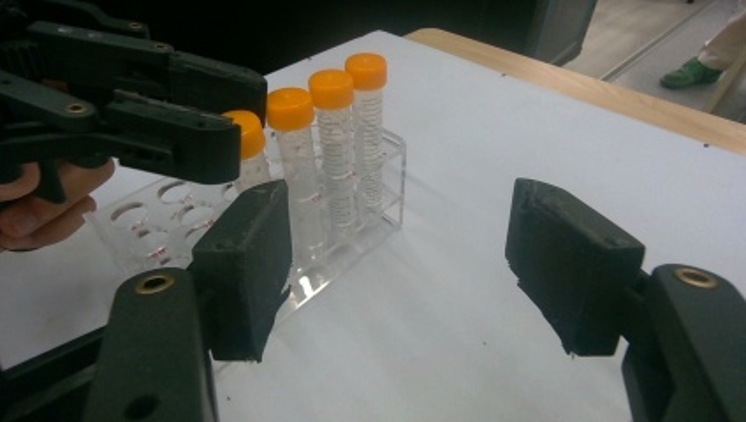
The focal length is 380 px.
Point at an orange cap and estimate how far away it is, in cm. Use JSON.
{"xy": [363, 64], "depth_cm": 18.5}
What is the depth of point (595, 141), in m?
0.335
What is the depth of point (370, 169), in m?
0.218
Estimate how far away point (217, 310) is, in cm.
7.2
